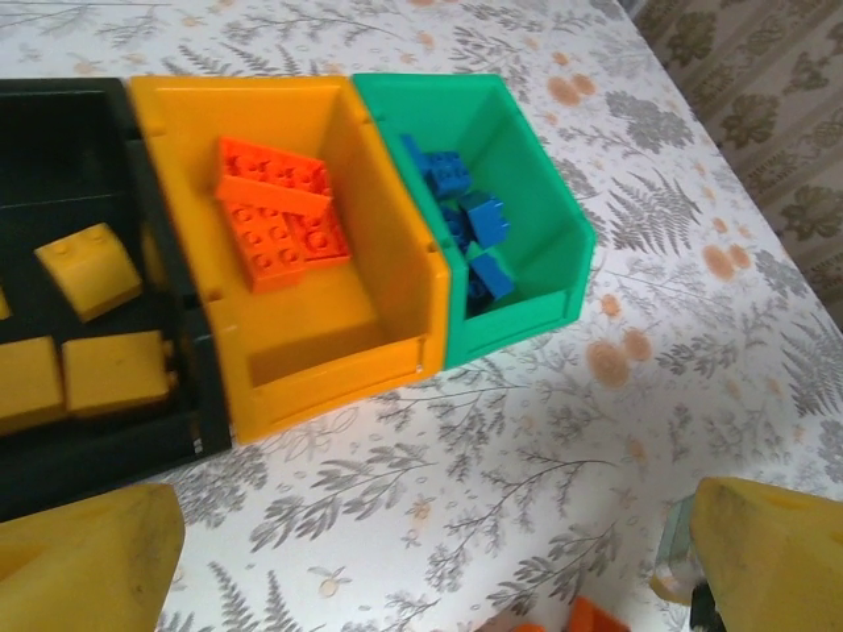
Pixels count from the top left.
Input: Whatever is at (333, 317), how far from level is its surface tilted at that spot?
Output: 1°
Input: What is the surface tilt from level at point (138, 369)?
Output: 2°
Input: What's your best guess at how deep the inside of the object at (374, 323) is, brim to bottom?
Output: 7.6 centimetres
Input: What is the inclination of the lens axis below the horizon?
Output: 56°
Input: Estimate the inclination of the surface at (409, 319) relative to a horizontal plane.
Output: 90°
